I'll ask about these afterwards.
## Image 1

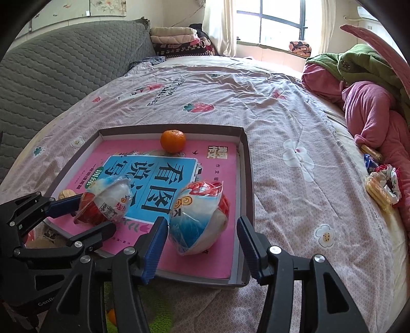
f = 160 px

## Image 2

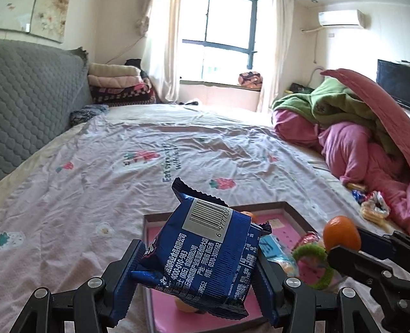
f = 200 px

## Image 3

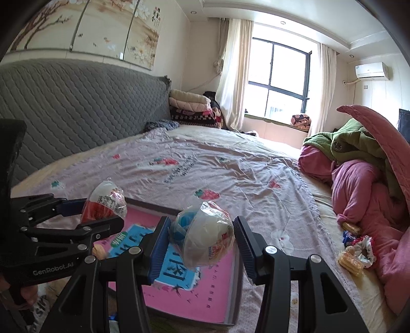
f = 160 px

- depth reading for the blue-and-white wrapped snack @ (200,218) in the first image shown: 110 mm
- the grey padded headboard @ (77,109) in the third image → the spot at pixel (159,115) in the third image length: 1024 mm
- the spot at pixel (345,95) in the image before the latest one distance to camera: 716 mm
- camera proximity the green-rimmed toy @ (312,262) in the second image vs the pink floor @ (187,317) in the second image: the pink floor
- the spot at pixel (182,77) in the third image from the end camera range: 548 mm
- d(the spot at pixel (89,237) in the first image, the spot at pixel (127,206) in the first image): 58 mm
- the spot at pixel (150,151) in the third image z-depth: 742 mm
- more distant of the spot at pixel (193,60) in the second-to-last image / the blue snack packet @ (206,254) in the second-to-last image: the spot at pixel (193,60) in the second-to-last image
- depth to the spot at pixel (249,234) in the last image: 94 mm
